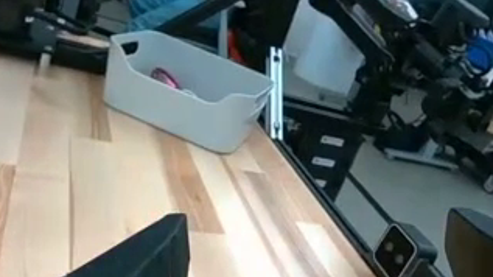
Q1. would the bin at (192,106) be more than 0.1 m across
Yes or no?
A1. Yes.

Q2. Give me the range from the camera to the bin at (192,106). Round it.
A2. ~23 in.

